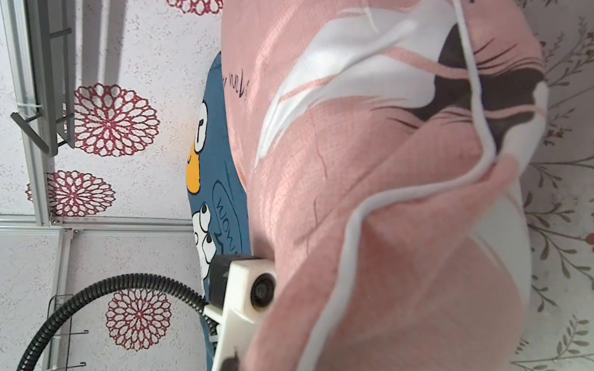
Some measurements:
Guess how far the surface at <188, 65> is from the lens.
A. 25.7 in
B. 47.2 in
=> A
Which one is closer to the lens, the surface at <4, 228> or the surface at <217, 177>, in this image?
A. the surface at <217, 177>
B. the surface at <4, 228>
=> A
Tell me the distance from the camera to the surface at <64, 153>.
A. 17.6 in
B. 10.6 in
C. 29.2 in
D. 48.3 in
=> C
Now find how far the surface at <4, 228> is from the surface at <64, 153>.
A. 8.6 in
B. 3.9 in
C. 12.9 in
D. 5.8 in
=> C
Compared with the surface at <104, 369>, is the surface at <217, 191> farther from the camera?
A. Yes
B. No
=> B
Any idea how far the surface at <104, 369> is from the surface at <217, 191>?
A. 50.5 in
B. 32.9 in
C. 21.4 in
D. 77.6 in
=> C
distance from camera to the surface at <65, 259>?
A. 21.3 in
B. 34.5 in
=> B
